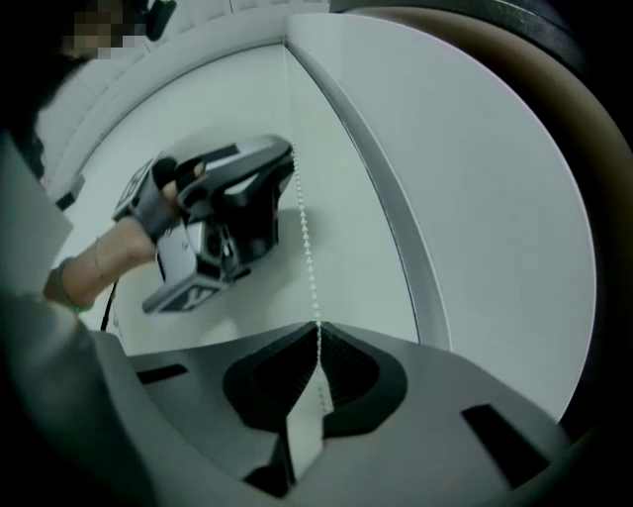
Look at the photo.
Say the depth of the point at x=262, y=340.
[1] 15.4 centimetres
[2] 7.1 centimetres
[2] 7.1 centimetres
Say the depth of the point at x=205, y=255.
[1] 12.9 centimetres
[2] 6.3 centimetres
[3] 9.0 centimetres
[3] 9.0 centimetres
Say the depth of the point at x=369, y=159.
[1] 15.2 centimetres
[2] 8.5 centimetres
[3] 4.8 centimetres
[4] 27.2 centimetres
[4] 27.2 centimetres
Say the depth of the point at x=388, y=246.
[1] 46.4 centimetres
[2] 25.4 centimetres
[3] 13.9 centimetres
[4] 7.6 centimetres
[2] 25.4 centimetres
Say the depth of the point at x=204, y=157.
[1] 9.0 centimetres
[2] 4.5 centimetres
[1] 9.0 centimetres
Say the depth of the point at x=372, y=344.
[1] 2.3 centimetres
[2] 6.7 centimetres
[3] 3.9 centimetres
[2] 6.7 centimetres
